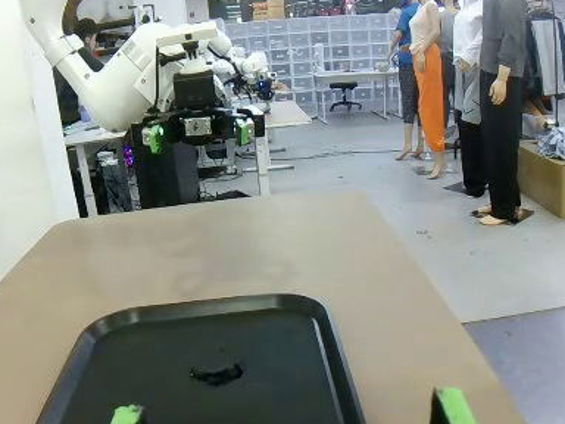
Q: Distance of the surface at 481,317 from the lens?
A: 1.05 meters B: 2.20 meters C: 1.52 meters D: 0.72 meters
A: B
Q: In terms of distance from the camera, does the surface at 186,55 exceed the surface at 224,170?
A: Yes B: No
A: B
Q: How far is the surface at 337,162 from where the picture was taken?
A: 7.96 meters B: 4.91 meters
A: B
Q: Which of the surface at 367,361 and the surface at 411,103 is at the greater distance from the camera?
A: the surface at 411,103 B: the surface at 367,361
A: A
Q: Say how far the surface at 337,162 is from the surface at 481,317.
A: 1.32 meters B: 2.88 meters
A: B
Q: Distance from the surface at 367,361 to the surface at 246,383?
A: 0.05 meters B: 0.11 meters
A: B
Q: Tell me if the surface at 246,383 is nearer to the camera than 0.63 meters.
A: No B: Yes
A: B
